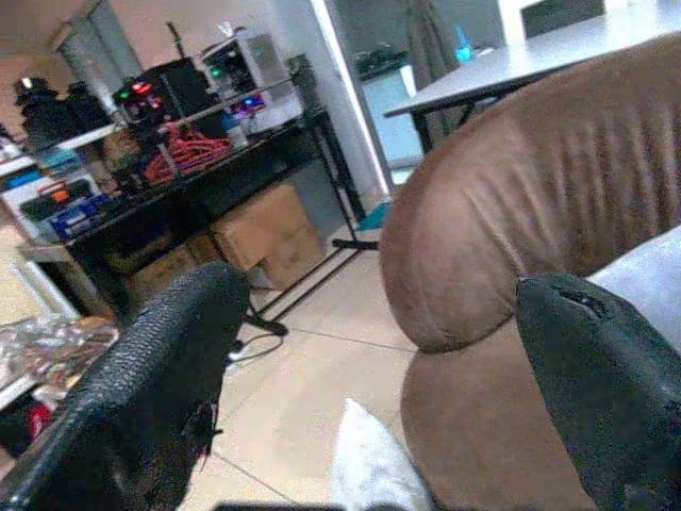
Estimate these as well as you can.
Question: Tell which is farther away: pixel (597, 459) or pixel (546, 142).
Answer: Pixel (546, 142).

Question: Tell which is farther away: pixel (442, 195) or pixel (562, 417).
Answer: Pixel (442, 195).

Question: Tell which is farther away: pixel (409, 313) or pixel (150, 329).
Answer: Pixel (409, 313).

Question: I want to know how far pixel (534, 196) is from the camera.
Answer: 768 mm.

Question: I'd like to know the distance between pixel (409, 313) and pixel (546, 142).
Answer: 389 mm.

Question: need distance pixel (597, 459) to pixel (562, 417)
Answer: 12 mm.

